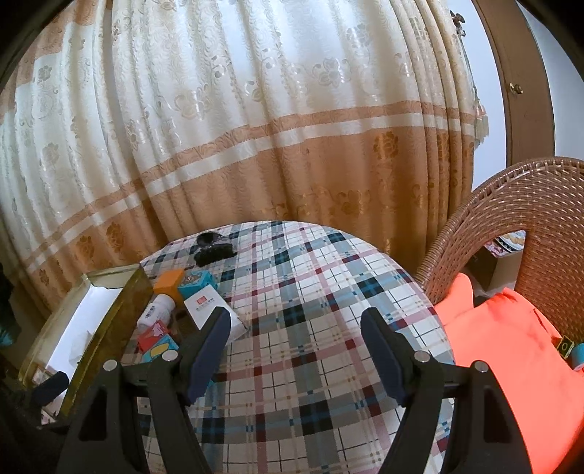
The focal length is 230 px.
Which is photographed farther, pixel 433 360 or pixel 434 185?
pixel 434 185

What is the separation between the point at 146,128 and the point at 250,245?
14.49 inches

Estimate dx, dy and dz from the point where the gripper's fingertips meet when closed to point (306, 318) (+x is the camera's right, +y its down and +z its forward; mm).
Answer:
(10, 29, 80)

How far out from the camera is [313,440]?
0.11m

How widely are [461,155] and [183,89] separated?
69.4 cm

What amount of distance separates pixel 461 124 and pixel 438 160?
0.14m

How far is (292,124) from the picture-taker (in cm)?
40.7

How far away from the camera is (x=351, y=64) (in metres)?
0.39

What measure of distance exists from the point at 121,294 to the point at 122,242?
1.193ft

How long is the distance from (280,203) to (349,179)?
7.53 inches

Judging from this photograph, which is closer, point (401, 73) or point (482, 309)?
point (482, 309)

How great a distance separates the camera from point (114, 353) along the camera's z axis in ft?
0.62

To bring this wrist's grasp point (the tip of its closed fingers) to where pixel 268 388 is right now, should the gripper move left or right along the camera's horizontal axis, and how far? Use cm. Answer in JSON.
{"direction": "left", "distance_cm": 2.2}

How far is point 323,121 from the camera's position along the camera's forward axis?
1.530ft

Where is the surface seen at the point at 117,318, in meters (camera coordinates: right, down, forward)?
(-0.231, 0.089, 0.216)

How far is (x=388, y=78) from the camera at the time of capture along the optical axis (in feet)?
1.31

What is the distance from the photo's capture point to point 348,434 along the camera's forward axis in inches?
4.18

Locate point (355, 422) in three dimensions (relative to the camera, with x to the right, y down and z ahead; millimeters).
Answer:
(40, 113, 112)

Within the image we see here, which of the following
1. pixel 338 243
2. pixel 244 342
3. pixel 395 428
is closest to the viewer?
pixel 395 428

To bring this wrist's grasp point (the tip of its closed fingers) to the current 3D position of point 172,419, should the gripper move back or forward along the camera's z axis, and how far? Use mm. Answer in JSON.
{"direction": "back", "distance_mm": 87}

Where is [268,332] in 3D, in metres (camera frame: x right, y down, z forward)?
(-0.025, 0.079, 0.207)

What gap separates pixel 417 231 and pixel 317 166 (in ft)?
1.09

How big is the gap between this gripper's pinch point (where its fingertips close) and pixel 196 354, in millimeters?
68

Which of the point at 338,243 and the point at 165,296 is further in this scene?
the point at 338,243

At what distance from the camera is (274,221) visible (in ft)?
1.33

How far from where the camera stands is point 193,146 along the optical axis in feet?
1.30

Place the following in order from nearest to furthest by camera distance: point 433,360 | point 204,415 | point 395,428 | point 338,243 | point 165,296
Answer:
point 433,360 → point 395,428 → point 204,415 → point 165,296 → point 338,243
